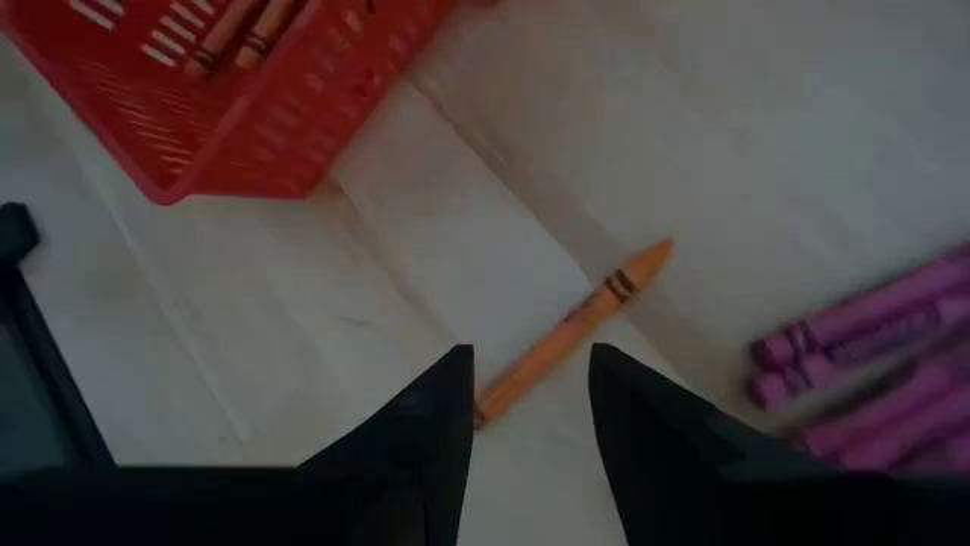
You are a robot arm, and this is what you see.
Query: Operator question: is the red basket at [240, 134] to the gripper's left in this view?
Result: yes
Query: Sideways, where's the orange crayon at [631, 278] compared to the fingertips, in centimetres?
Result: right 3.3 centimetres
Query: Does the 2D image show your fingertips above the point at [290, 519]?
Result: yes
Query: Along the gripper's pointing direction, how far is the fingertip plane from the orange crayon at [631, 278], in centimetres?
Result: 4.7 centimetres
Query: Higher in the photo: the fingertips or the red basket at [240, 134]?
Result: the red basket at [240, 134]
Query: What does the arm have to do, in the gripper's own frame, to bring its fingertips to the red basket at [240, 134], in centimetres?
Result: left 8.3 centimetres; up 4.4 centimetres; forward 5.0 centimetres
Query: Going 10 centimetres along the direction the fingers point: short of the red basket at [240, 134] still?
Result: no
